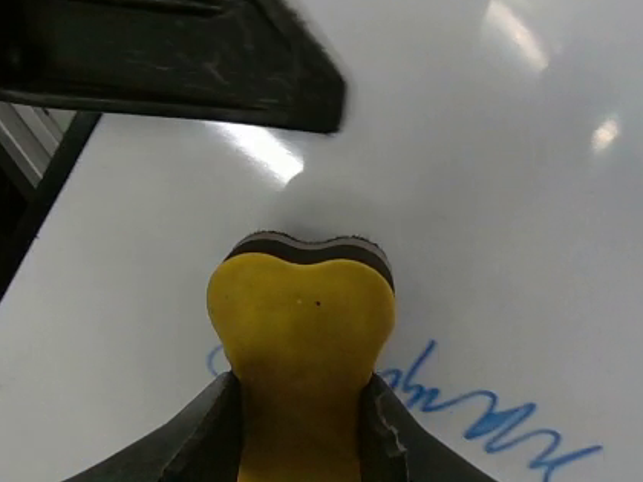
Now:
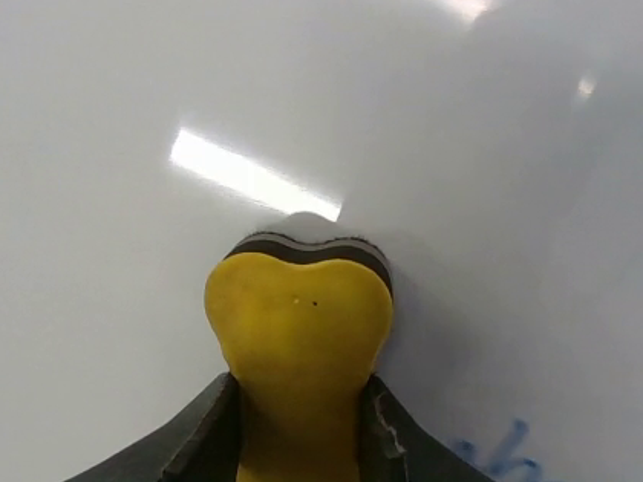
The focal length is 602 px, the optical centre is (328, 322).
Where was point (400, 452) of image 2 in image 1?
on the gripper
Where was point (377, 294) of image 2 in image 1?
moved
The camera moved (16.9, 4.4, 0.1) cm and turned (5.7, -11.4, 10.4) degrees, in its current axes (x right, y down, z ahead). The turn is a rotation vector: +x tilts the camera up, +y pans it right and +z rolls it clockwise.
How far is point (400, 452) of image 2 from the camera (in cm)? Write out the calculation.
Match in image 1: it moves with the camera, so can't triangulate
Depth ≈ 9.6 cm
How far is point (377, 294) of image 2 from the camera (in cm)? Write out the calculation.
Match in image 1: it moved, so can't triangulate
Depth ≈ 12.4 cm
